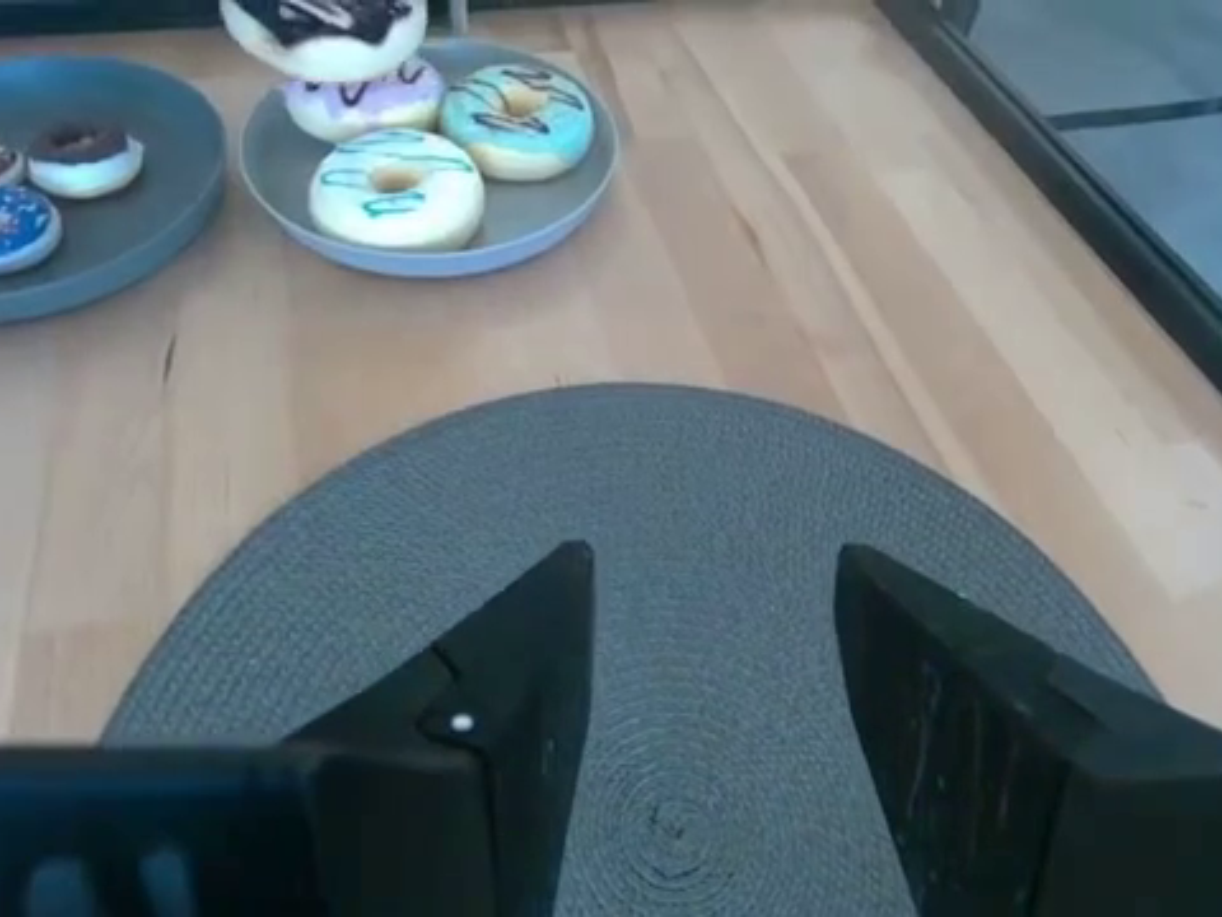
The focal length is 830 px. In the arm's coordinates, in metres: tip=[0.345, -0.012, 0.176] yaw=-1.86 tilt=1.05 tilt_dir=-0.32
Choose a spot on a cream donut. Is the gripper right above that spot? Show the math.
Cream donut: at (395, 194)
Spot straight below the gripper: (644, 892)
Error right in the picture ~ -0.120 m
Error up in the picture ~ 0.286 m
Picture right, in the arm's axes = (cos(yaw), sin(yaw)) = (cos(-1.86), sin(-1.86)) = (-0.285, -0.958)
Picture up, in the arm's axes = (-sin(yaw), cos(yaw)) = (0.958, -0.285)
Move = error right * picture right + error up * picture up = -0.120 * (-0.285, -0.958) + 0.286 * (0.958, -0.285) = (0.308, 0.033) m
Goal = tip + move = (0.345, -0.012) + (0.308, 0.033) = (0.653, 0.021) m
Distance to move = sqrt(0.308**2 + 0.033**2) = 0.310 m
Lined up (within 0.02 m)? 0.310 >= 0.02, so no
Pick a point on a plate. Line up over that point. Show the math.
Plate: at (128, 230)
Spot straight below the gripper: (644, 892)
Error right in the picture ~ -0.248 m
Error up in the picture ~ 0.276 m
Picture right, in the arm's axes = (cos(yaw), sin(yaw)) = (cos(-1.86), sin(-1.86)) = (-0.285, -0.958)
Picture up, in the arm's axes = (-sin(yaw), cos(yaw)) = (0.958, -0.285)
Move = error right * picture right + error up * picture up = -0.248 * (-0.285, -0.958) + 0.276 * (0.958, -0.285) = (0.335, 0.159) m
Goal = tip + move = (0.345, -0.012) + (0.335, 0.159) = (0.680, 0.147) m
Distance to move = sqrt(0.335**2 + 0.159**2) = 0.371 m
Lined up before the move (within 0.02 m)? 0.371 >= 0.02, so no
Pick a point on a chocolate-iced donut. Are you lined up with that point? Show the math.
Chocolate-iced donut: at (327, 39)
Spot straight below the gripper: (644, 892)
Error right in the picture ~ -0.145 m
Error up in the picture ~ 0.308 m
Picture right, in the arm's axes = (cos(yaw), sin(yaw)) = (cos(-1.86), sin(-1.86)) = (-0.285, -0.958)
Picture up, in the arm's axes = (-sin(yaw), cos(yaw)) = (0.958, -0.285)
Move = error right * picture right + error up * picture up = -0.145 * (-0.285, -0.958) + 0.308 * (0.958, -0.285) = (0.336, 0.051) m
Goal = tip + move = (0.345, -0.012) + (0.336, 0.051) = (0.681, 0.039) m
Distance to move = sqrt(0.336**2 + 0.051**2) = 0.340 m
Lined up (within 0.02 m)? 0.340 >= 0.02, so no
